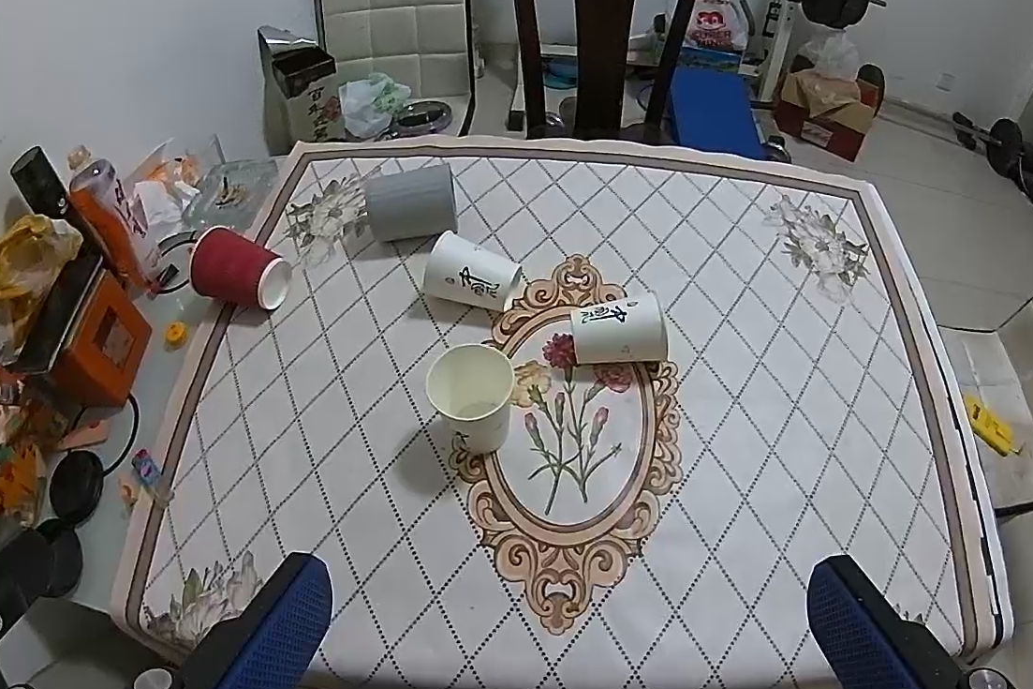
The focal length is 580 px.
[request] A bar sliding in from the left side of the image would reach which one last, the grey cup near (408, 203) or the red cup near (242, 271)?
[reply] The grey cup.
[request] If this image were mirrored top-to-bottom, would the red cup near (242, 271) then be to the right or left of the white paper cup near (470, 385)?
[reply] Left.
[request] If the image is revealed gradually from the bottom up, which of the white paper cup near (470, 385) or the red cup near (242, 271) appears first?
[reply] The white paper cup.
